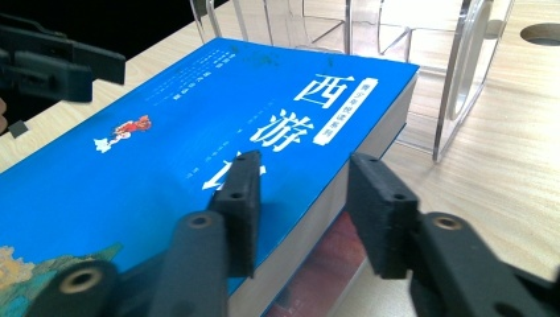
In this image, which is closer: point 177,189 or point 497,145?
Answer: point 177,189
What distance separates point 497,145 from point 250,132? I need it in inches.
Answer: 7.9
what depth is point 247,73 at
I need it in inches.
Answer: 7.5
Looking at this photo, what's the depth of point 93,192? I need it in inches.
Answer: 5.6
